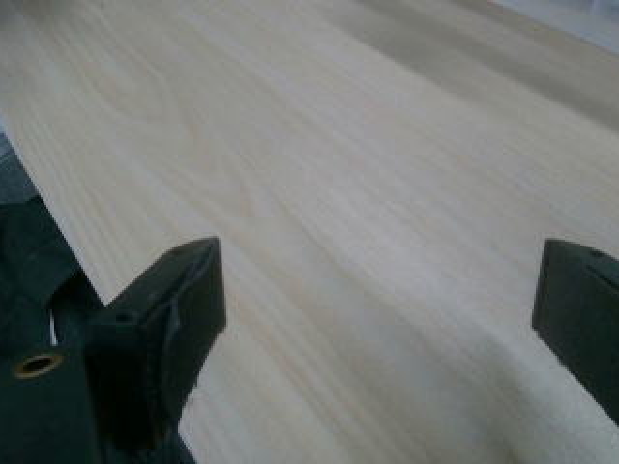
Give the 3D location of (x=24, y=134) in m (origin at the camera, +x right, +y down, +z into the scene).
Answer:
(-0.141, -0.049, 0.219)

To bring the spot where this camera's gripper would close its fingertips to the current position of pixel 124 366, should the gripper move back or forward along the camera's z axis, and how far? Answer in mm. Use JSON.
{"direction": "back", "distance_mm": 47}

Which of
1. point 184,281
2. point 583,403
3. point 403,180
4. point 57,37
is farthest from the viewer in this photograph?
point 57,37

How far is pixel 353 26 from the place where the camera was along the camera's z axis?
206mm

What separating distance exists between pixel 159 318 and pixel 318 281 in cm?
8.0

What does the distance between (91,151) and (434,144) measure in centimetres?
15.5

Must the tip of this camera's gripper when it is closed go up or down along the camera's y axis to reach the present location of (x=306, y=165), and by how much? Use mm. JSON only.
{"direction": "up", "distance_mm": 33}

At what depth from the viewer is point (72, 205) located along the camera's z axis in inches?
7.37

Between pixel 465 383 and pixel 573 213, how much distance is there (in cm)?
6.8

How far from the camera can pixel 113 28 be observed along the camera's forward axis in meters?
0.250

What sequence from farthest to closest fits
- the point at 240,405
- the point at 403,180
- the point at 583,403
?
the point at 403,180
the point at 240,405
the point at 583,403

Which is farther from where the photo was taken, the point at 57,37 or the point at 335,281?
the point at 57,37

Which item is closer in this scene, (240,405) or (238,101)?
(240,405)

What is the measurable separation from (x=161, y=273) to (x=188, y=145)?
12.1 centimetres

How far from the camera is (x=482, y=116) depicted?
161mm

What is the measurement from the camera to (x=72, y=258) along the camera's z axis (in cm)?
26.3

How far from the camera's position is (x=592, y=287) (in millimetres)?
74

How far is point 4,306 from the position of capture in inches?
10.60

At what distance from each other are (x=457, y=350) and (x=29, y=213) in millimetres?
305

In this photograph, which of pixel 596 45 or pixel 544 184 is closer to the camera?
pixel 544 184

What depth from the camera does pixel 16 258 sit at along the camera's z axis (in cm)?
28.4

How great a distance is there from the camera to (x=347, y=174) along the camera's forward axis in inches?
6.39

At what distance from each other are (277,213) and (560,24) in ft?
0.488

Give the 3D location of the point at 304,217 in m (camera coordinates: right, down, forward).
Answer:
(-0.001, -0.005, 0.157)

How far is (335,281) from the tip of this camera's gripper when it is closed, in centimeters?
3.3

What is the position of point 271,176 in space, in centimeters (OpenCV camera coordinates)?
(-1.5, -2.2, 17.0)

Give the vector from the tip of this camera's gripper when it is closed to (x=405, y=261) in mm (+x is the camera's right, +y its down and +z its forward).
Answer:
(15, 4, 28)
